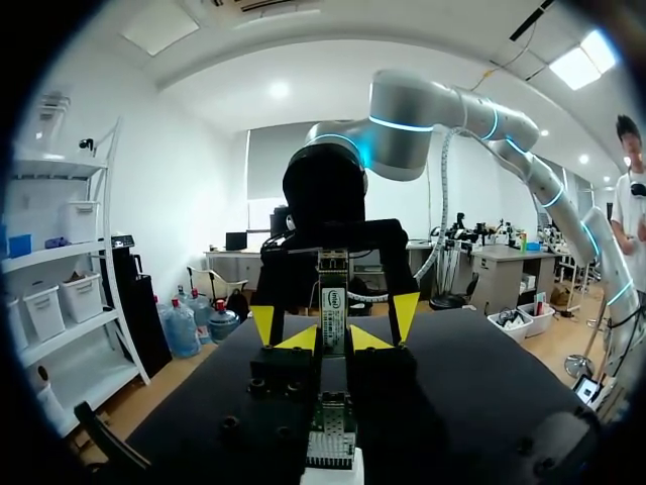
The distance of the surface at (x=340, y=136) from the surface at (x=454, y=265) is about 2304 millimeters.
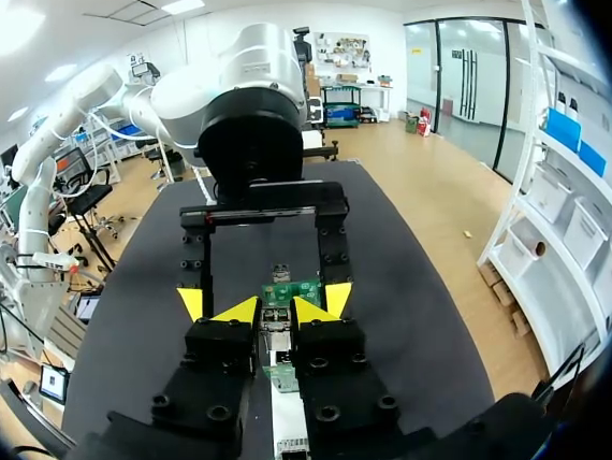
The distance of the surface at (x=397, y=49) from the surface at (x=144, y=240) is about 4800 millimeters.
